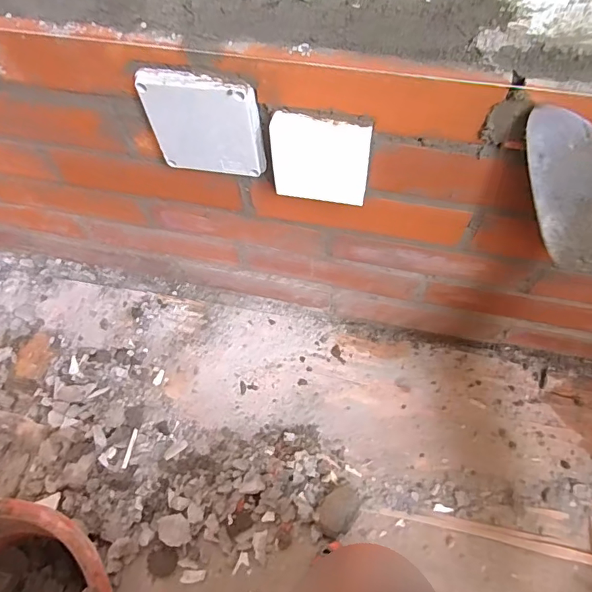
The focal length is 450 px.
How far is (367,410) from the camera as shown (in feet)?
2.020

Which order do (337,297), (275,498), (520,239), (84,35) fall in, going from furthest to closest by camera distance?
1. (337,297)
2. (275,498)
3. (520,239)
4. (84,35)

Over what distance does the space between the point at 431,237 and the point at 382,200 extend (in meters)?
0.071

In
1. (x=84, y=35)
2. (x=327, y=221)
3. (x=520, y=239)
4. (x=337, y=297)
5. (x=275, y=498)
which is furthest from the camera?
(x=337, y=297)

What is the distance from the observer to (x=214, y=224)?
55.7 centimetres

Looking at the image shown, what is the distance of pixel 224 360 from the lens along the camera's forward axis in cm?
66.1

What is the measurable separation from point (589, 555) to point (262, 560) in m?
0.371

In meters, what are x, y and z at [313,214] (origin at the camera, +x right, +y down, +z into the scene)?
(0.020, -0.090, 0.496)

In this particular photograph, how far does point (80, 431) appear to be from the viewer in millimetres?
595

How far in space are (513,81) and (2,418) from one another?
0.723 meters

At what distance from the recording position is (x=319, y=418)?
0.617m

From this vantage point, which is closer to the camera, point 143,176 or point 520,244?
point 520,244

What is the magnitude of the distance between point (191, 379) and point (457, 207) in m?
0.425

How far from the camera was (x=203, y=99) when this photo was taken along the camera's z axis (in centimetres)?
38.3

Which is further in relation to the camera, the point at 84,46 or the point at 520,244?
the point at 520,244

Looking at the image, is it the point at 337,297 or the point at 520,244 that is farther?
the point at 337,297

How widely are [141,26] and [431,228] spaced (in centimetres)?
32.5

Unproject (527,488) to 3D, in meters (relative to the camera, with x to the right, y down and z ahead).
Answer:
(0.283, 0.235, 0.558)

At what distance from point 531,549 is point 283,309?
43.4 cm

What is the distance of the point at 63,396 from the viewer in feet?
2.038

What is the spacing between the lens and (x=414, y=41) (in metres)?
0.336

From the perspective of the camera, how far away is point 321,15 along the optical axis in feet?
1.120

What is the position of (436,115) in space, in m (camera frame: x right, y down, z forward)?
(0.112, -0.143, 0.354)
